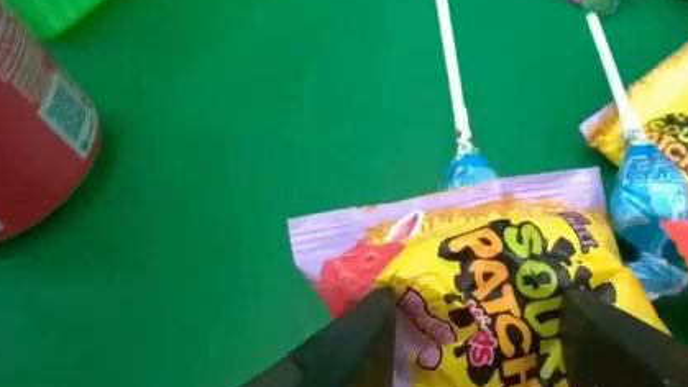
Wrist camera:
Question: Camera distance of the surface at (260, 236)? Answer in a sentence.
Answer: Along the camera's viewing axis, the surface at (260, 236) is 15.4 centimetres out.

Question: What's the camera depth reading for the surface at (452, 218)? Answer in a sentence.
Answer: The surface at (452, 218) lies at roughly 11.4 centimetres from the camera.

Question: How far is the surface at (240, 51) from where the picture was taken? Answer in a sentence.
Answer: The distance between the camera and the surface at (240, 51) comes out to 20.4 centimetres.

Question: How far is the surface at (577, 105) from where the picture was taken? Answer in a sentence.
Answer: From the lens, the surface at (577, 105) is about 15.5 centimetres away.

